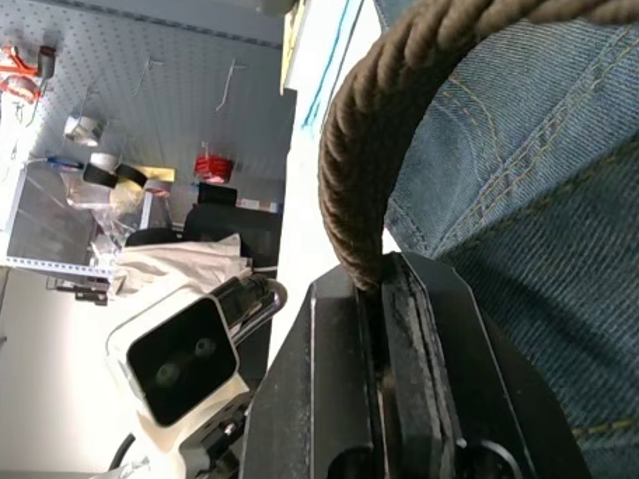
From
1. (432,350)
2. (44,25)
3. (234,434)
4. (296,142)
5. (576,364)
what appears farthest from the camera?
(44,25)

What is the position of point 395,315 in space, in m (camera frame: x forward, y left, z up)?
(0.074, -0.010, -0.010)

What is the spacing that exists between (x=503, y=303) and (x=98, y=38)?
3.332 ft

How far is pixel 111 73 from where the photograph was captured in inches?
41.70

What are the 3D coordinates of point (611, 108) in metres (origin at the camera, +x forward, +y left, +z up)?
(0.109, -0.061, 0.027)

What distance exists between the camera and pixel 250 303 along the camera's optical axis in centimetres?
23.5

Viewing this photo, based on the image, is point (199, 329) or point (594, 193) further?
point (199, 329)

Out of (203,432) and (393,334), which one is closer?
(393,334)

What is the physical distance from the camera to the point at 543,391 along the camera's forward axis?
64 millimetres

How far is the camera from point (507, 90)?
15.9 cm

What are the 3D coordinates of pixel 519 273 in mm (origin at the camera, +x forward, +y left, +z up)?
(114, -42, -7)

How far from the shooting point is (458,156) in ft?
0.607

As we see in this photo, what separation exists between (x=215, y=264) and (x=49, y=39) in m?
0.632

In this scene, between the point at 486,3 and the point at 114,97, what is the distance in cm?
121.2

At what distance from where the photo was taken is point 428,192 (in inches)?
8.13

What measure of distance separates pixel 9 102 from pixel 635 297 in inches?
53.86

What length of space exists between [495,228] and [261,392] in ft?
0.240

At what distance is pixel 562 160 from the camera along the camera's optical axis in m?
0.121

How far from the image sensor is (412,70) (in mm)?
65

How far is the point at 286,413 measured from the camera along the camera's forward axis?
63 millimetres

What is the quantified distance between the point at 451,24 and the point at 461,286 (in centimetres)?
3.8

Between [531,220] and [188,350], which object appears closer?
[531,220]

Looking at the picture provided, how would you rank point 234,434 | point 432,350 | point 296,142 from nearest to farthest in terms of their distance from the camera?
point 432,350 → point 234,434 → point 296,142
